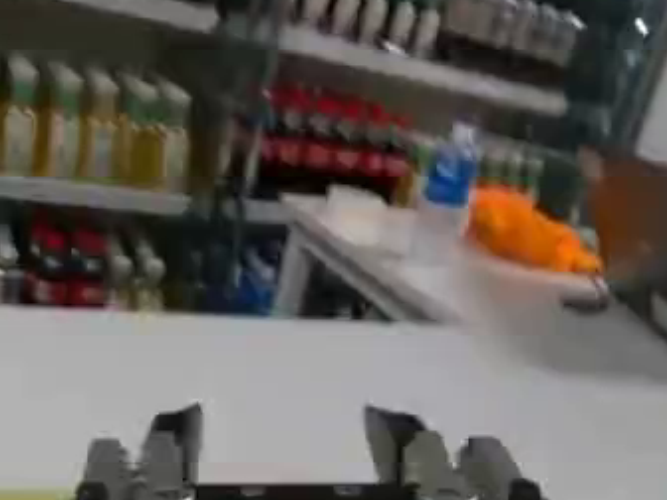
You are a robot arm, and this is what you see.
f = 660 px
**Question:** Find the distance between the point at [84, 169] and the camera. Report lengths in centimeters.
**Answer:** The range from the camera to the point at [84, 169] is 119 cm.

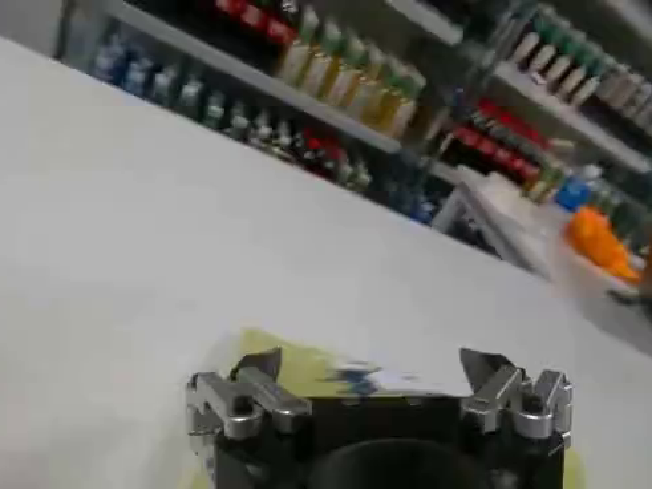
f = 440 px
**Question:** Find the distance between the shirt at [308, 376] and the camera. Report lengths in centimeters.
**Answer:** The range from the camera to the shirt at [308, 376] is 32 cm.

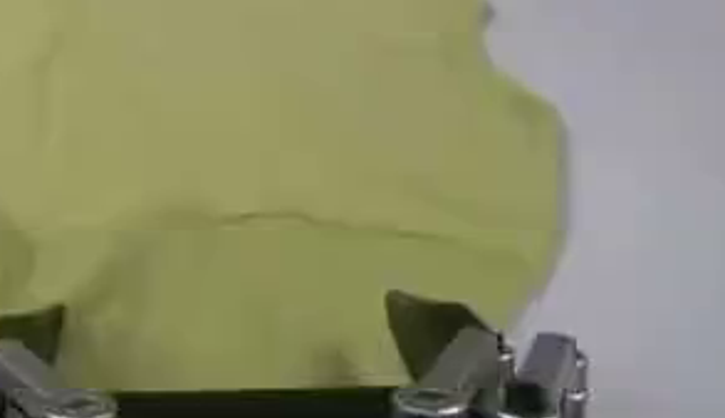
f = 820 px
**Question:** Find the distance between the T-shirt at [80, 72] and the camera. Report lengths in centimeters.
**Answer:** The range from the camera to the T-shirt at [80, 72] is 36 cm.

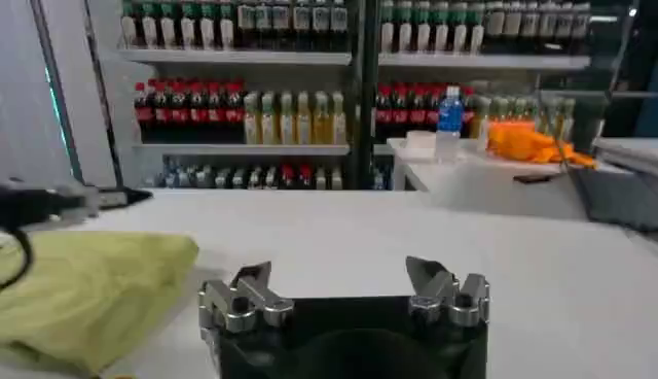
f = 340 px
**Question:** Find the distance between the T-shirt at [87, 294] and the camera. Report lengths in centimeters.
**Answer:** The range from the camera to the T-shirt at [87, 294] is 38 cm.

